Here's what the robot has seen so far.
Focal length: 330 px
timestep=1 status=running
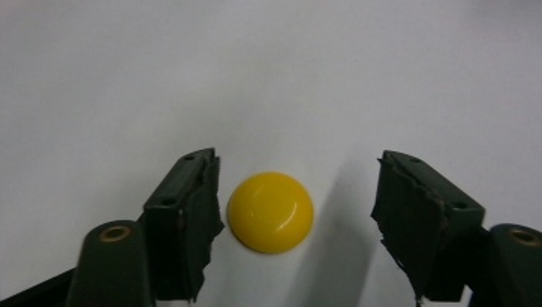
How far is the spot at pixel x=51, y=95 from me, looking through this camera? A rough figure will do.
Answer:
13 centimeters
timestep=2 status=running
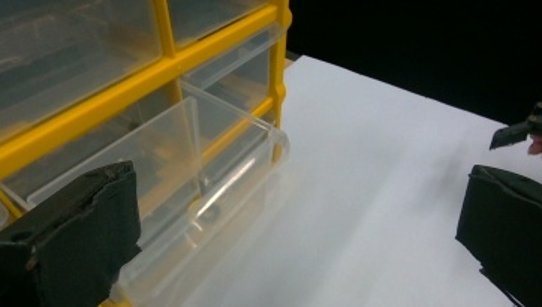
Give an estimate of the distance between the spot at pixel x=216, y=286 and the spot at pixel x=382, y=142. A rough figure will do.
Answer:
31 centimeters
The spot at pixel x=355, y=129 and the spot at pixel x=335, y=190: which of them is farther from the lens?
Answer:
the spot at pixel x=355, y=129
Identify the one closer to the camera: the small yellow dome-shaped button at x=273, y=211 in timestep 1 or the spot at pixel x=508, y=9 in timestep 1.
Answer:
the small yellow dome-shaped button at x=273, y=211 in timestep 1
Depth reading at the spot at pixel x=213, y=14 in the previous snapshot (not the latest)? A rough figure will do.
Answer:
16 centimeters
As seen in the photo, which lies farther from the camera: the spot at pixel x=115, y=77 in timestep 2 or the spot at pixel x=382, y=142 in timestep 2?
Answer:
the spot at pixel x=382, y=142 in timestep 2
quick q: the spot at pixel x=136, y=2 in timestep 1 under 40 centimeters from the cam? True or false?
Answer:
true
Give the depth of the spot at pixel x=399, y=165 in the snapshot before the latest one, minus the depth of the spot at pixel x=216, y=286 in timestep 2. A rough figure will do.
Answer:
-23 centimeters
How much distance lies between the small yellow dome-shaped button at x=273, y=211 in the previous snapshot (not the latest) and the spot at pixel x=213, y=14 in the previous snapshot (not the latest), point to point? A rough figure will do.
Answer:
11 centimeters
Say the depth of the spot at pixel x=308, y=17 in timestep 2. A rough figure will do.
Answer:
75 centimeters
